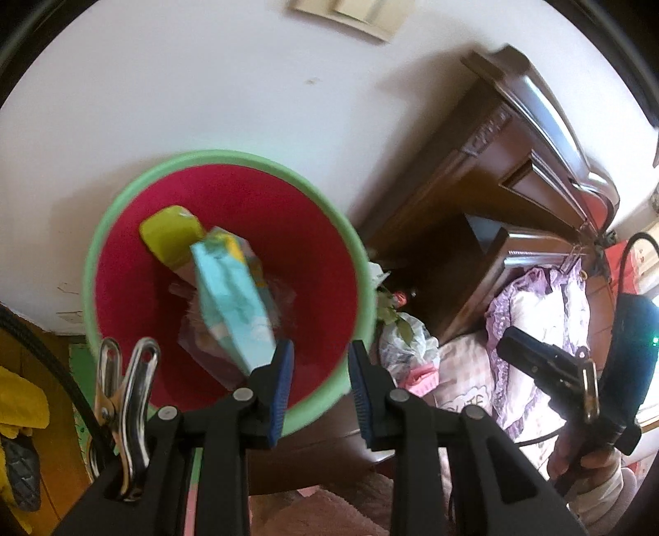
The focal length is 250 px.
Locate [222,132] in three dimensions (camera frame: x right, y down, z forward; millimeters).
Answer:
(-91, -131, 189)

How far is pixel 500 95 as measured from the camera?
0.14 meters

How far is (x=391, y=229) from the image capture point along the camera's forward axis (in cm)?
35.0

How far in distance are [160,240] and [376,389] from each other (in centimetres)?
22.5

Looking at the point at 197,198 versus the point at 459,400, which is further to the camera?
the point at 459,400

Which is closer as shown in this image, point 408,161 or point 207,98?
point 207,98

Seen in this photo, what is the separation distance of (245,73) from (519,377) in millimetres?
690

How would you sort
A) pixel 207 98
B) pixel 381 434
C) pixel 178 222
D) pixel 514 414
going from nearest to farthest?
pixel 381 434 → pixel 207 98 → pixel 178 222 → pixel 514 414

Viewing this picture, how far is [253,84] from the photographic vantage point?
0.15 m

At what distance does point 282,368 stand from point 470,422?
0.07 metres

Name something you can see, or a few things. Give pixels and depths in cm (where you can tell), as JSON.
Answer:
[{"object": "red bin", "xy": [313, 264], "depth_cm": 26.0}, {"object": "yellow wrapper", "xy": [171, 237], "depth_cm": 20.7}, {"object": "white wall", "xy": [206, 95], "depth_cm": 15.0}, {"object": "brown wooden headboard", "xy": [515, 165], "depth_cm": 24.7}, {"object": "light blue packet", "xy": [231, 305]}]

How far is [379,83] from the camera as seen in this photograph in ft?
0.57

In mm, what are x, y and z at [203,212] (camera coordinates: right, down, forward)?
(-123, -66, 235)

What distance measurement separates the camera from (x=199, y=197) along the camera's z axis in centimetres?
22.1

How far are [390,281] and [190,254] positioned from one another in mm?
397

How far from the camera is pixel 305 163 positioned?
0.26m

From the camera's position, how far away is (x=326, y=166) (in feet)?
0.88

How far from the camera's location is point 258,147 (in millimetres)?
218
